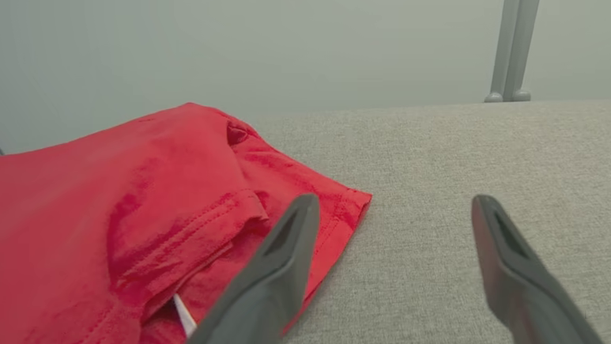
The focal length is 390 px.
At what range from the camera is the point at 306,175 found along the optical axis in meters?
0.25

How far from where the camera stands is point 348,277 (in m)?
0.21

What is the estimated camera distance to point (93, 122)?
75.5 cm

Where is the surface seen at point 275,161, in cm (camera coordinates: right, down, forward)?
(-1.8, -0.6, 25.1)

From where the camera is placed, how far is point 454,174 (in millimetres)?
278

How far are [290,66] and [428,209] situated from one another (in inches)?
18.87

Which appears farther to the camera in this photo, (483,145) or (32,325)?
(483,145)

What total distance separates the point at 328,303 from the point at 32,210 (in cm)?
14.0

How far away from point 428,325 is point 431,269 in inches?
1.44

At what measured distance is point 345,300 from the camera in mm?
203

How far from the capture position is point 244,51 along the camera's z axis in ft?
2.18

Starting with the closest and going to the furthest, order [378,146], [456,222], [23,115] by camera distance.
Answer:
[456,222] → [378,146] → [23,115]

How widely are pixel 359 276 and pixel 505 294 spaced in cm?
14.1

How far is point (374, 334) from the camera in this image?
0.18m

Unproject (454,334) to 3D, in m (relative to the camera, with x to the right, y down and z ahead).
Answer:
(0.073, 0.081, 0.176)

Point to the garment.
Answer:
[91,246]

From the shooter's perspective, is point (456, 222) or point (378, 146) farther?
point (378, 146)

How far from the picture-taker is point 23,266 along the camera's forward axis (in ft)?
0.54
